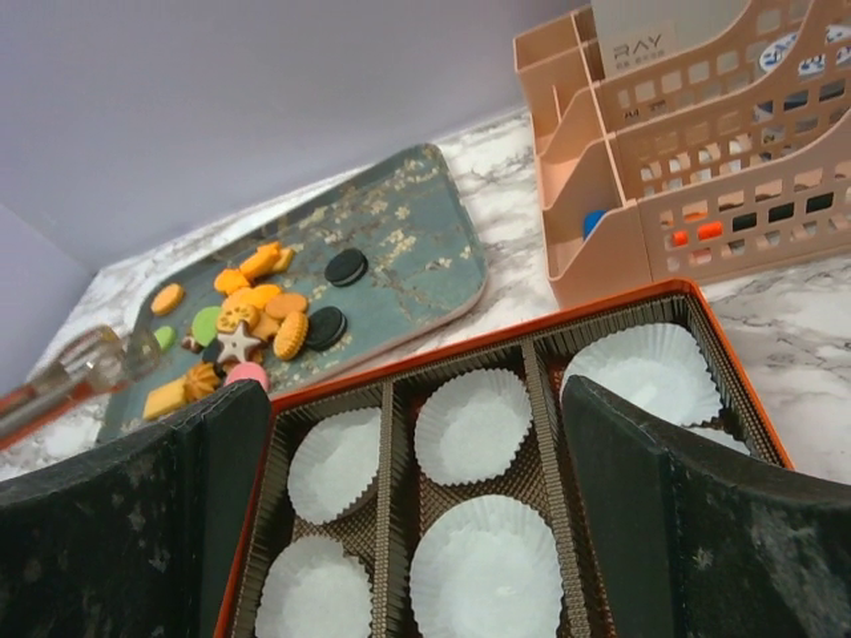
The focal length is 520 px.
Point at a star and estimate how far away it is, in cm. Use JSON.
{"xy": [237, 346], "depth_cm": 50.6}
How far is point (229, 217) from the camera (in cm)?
80.4
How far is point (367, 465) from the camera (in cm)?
38.9
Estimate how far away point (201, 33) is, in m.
0.598
